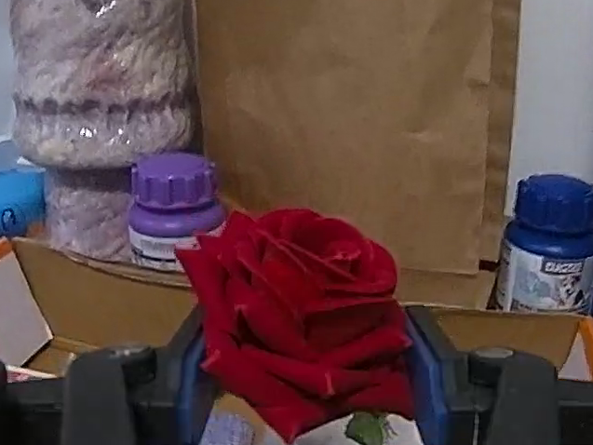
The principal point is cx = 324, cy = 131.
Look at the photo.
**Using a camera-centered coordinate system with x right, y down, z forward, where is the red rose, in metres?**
(-0.002, 0.028, 0.117)

